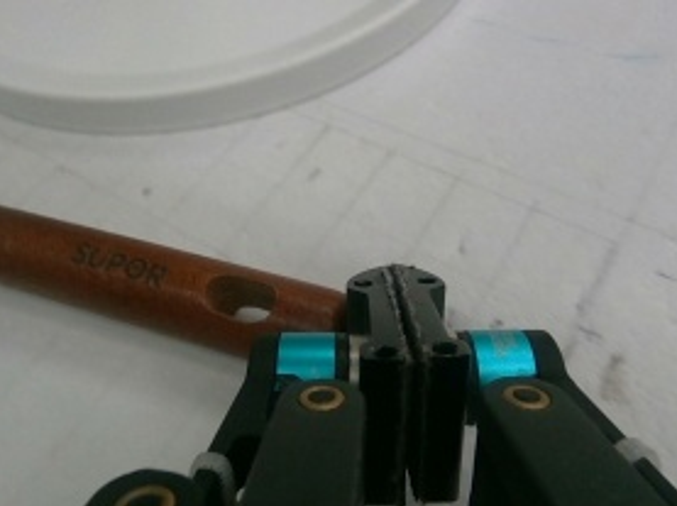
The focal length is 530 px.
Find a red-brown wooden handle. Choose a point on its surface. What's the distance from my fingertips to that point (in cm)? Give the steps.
Where the fingertips would meet: at (376, 323), depth ≈ 11.2 cm
Red-brown wooden handle: at (62, 262), depth ≈ 11.3 cm
Ahead = object depth − fingertip depth = 11.3 − 11.2 = 0.1 cm
Right of the fingertips ≈ -6.7 cm
Down from the fingertips ≈ -1.3 cm
Straight-line distance = √(ahead² + right² + down²) = √(0.1² + (-6.7)² + (-1.3)²) = 6.8 cm
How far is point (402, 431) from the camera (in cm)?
7.6
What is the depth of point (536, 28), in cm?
16.0
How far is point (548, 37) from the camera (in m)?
0.157
